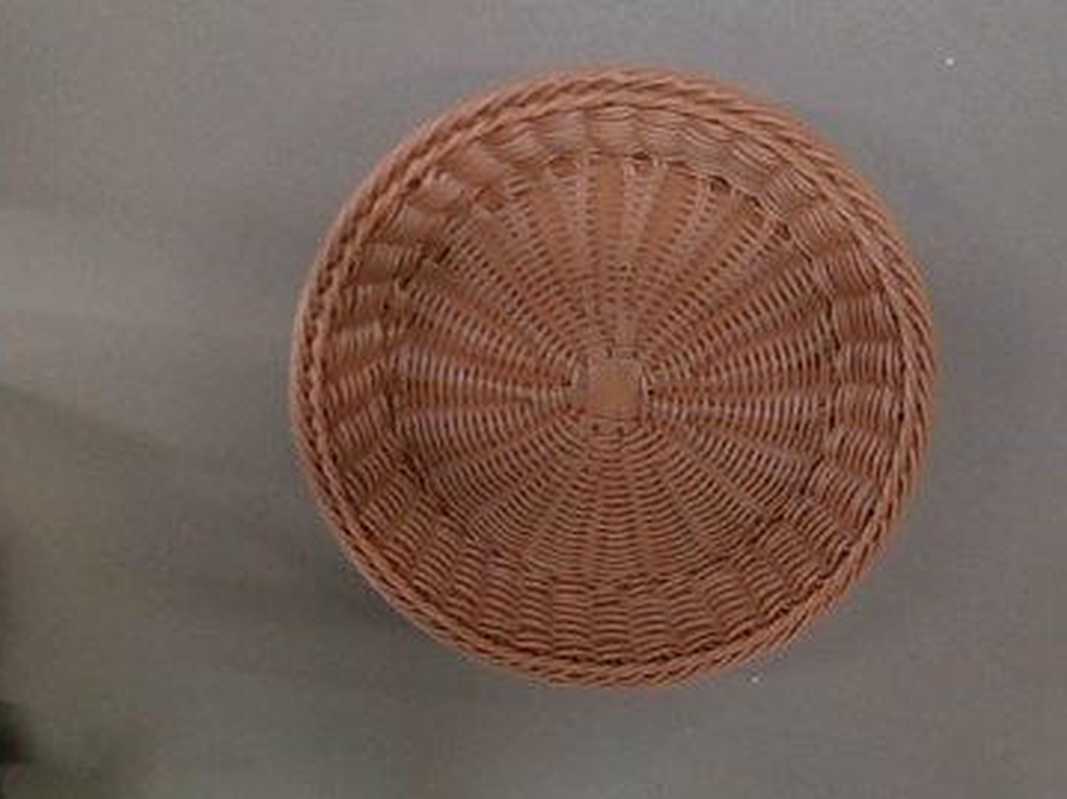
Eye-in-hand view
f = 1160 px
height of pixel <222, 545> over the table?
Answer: It's 0 mm up.
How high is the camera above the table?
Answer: It's 557 mm up.
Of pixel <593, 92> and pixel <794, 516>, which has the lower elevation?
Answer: It's pixel <794, 516>.
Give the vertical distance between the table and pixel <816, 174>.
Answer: Its height is 45 mm.
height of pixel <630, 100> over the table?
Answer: Its height is 46 mm.
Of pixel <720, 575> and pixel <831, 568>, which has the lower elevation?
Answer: It's pixel <720, 575>.
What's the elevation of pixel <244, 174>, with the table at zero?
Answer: Its height is 0 mm.
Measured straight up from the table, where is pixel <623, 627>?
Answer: Its height is 32 mm.
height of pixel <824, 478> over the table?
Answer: Its height is 23 mm.
